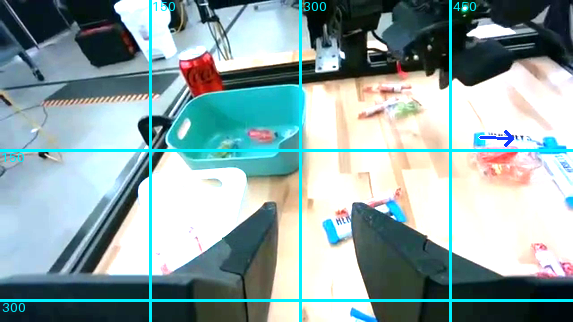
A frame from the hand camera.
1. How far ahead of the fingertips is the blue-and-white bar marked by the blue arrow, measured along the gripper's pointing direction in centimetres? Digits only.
29
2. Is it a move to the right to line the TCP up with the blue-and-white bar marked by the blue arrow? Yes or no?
Yes.
